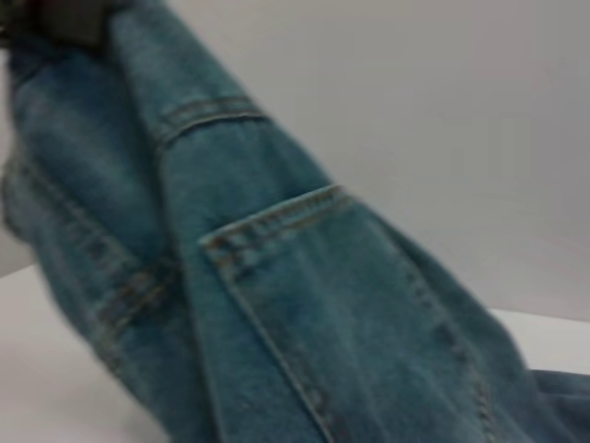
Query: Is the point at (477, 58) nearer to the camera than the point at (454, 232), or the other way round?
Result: The point at (477, 58).
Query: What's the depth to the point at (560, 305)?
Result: 36.6 centimetres.
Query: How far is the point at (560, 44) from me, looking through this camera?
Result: 30.2 centimetres.
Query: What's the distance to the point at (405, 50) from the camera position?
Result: 34.6 centimetres.
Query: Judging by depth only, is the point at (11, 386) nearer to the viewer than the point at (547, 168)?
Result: No.
